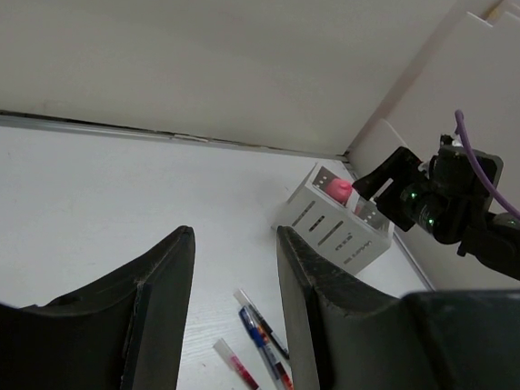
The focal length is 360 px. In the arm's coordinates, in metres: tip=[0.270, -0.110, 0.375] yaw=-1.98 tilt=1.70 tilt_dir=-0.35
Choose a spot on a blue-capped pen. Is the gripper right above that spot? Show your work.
Blue-capped pen: at (269, 358)
Spot straight below the gripper: below the image
Offset right in the image ≈ 0.209 m
Offset up in the image ≈ 0.118 m
Image right, in the arm's axes = (cos(yaw), sin(yaw)) = (cos(-1.98), sin(-1.98)) = (-0.398, -0.917)
Image up, in the arm's axes = (-sin(yaw), cos(yaw)) = (0.917, -0.398)
Move = offset right × image right + offset up × image up = 0.209 × (-0.398, -0.917) + 0.118 × (0.917, -0.398) = (0.025, -0.239) m
New position = tip + move = (0.270, -0.110) + (0.025, -0.239) = (0.295, -0.349) m
Distance to move = √(0.025² + (-0.239)²) = 0.240 m
Lined up (within 0.02 m)? 0.240 ≥ 0.02, so no
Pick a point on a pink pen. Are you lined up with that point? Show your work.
Pink pen: at (225, 352)
Spot straight below the gripper: below the image
Offset right in the image ≈ 0.139 m
Offset up in the image ≈ 0.116 m
Image right, in the arm's axes = (cos(yaw), sin(yaw)) = (cos(-1.98), sin(-1.98)) = (-0.398, -0.917)
Image up, in the arm's axes = (-sin(yaw), cos(yaw)) = (0.917, -0.398)
Move = offset right × image right + offset up × image up = 0.139 × (-0.398, -0.917) + 0.116 × (0.917, -0.398) = (0.051, -0.174) m
New position = tip + move = (0.270, -0.110) + (0.051, -0.174) = (0.321, -0.284) m
Distance to move = √(0.051² + (-0.174)²) = 0.181 m
Lined up (within 0.02 m)? 0.181 ≥ 0.02, so no
